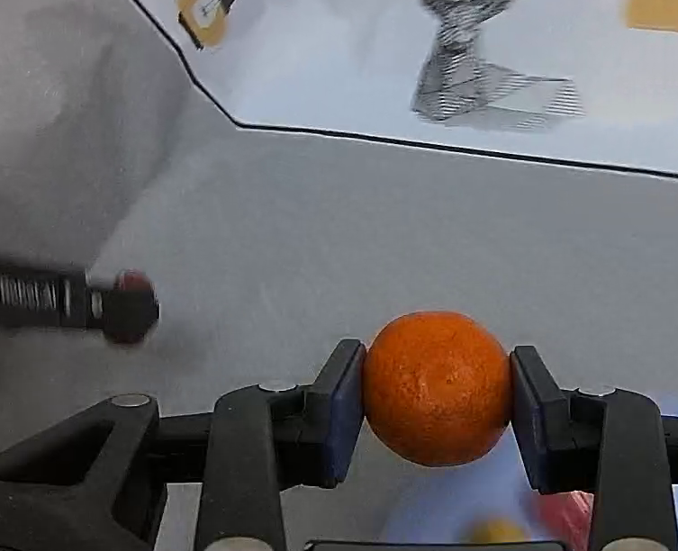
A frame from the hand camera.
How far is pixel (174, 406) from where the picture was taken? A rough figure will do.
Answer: 36 cm
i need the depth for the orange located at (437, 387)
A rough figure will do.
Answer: 12 cm
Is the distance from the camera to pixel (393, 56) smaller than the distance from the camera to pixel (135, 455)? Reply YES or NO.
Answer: NO
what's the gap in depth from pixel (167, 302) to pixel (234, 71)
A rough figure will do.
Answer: 11 cm
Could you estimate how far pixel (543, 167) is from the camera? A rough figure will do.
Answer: 41 cm
